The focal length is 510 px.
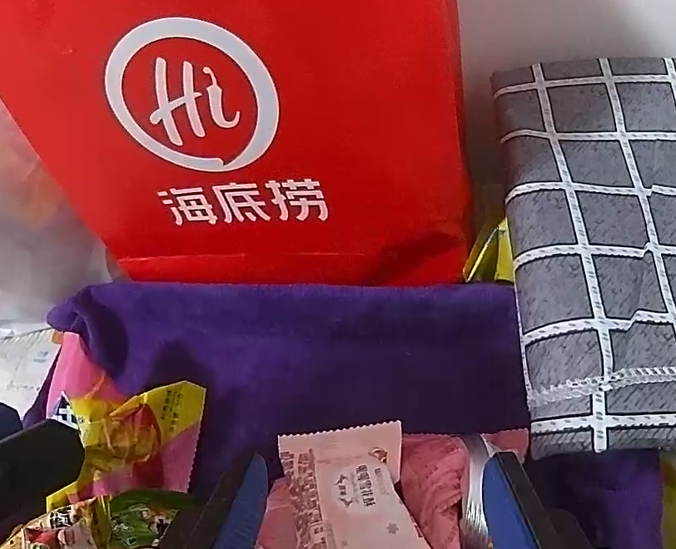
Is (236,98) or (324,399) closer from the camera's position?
(236,98)

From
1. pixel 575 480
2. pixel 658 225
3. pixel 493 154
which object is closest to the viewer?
pixel 575 480

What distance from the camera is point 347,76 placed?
194 millimetres

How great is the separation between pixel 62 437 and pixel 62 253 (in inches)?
9.61

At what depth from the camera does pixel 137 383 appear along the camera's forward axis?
12.13 inches

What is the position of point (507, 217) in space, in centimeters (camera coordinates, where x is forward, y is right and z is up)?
(25.5, 8.7, 3.1)

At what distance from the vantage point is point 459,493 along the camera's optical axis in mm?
170

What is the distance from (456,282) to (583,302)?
83 millimetres

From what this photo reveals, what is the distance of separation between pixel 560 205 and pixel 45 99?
0.868 ft

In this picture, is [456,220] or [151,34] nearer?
[151,34]

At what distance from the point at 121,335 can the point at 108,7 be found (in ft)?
0.710

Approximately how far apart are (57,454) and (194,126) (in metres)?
0.157

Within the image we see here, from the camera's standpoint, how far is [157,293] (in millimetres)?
314

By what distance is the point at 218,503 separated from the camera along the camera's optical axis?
9.2 cm

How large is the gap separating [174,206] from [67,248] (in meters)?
0.115

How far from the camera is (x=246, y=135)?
0.223m

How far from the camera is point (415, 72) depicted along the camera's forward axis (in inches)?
7.45

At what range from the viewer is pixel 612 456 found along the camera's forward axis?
7.29 inches

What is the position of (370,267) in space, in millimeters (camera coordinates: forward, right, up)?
(279, 18, 4)

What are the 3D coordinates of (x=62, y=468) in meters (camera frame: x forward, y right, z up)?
(0.117, -0.076, -0.050)

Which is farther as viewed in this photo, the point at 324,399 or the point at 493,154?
the point at 493,154

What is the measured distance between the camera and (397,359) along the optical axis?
272 mm

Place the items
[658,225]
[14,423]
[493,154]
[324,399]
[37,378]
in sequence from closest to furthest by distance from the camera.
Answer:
1. [14,423]
2. [658,225]
3. [324,399]
4. [493,154]
5. [37,378]
